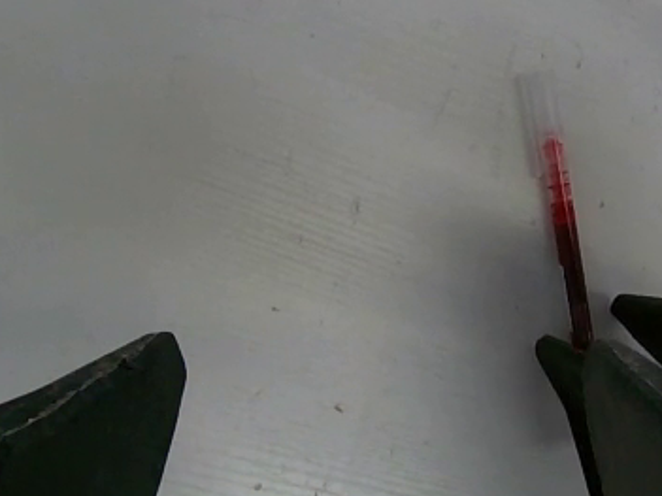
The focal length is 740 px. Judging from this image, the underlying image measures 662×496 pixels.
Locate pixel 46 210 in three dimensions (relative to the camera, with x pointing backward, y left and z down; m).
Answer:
(-0.278, 0.102, -0.013)

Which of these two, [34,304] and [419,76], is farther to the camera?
[419,76]

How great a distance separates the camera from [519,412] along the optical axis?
0.313 m

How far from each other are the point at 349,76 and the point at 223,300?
0.102 m

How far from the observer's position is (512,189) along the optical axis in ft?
1.030

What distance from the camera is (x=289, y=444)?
0.293 m

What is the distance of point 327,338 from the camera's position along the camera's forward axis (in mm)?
297

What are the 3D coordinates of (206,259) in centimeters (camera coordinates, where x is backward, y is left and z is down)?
(-28.8, 4.7, 0.4)

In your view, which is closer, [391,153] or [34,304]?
[34,304]

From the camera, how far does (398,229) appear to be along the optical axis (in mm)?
303

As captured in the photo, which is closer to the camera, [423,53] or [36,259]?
[36,259]

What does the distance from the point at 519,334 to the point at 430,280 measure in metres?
0.047

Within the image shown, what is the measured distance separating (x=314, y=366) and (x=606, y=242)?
0.466 ft

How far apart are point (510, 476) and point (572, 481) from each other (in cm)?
3.1

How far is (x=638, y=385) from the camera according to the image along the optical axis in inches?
4.40

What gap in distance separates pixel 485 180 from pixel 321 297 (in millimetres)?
86

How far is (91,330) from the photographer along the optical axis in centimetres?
28.0

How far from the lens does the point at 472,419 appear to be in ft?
1.012

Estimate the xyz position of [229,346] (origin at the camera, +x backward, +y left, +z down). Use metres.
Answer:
(-0.289, 0.039, 0.038)

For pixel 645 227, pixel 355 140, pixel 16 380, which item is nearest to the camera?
pixel 16 380

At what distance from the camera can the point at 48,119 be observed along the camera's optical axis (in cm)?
27.8

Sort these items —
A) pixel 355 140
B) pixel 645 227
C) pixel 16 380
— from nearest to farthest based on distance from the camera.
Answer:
pixel 16 380, pixel 355 140, pixel 645 227

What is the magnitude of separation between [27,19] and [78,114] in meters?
0.037
